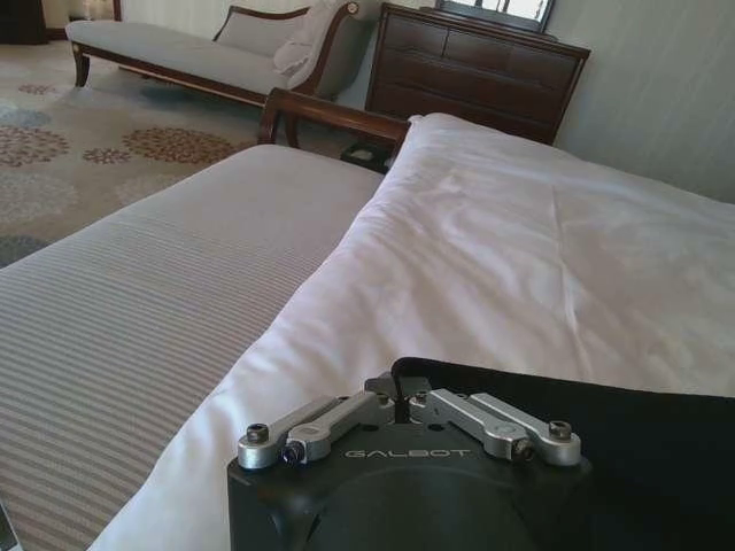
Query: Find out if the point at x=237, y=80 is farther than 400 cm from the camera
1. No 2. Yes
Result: 1. No
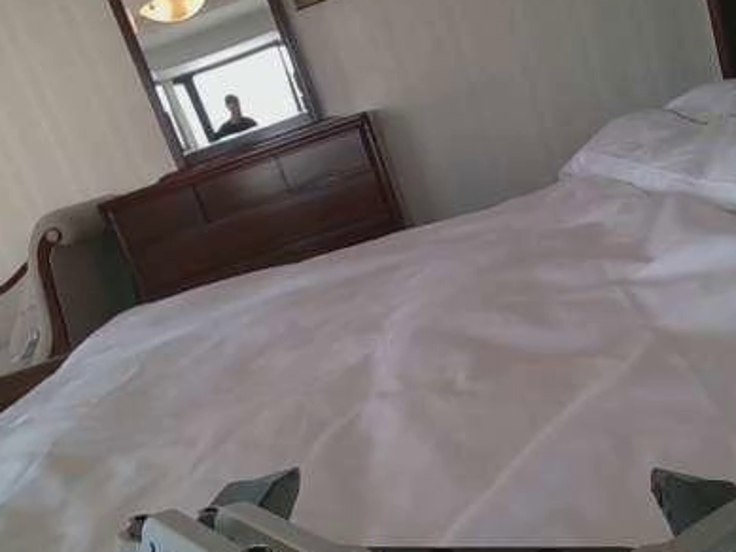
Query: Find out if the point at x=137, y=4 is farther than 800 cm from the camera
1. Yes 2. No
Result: 2. No
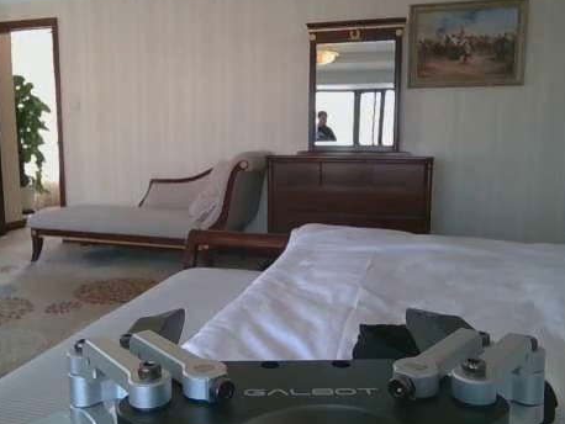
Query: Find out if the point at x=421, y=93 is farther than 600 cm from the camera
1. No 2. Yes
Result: 1. No
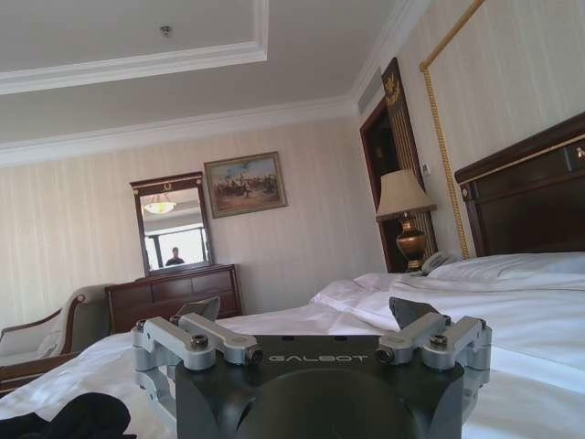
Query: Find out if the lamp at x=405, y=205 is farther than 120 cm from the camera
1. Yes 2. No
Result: 1. Yes
